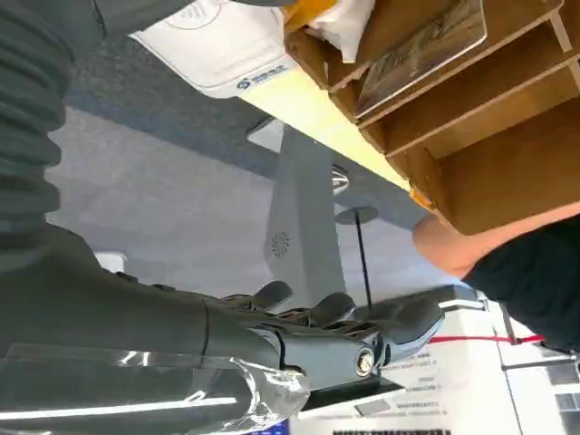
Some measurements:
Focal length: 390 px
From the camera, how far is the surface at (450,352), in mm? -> ~4895 millimeters
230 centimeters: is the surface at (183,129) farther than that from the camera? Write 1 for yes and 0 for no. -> 0
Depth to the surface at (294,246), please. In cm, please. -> ~137 centimeters
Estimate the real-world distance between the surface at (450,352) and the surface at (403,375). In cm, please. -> ~77 centimeters
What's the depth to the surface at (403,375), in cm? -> ~529 centimeters
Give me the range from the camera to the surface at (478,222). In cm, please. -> ~25 centimeters
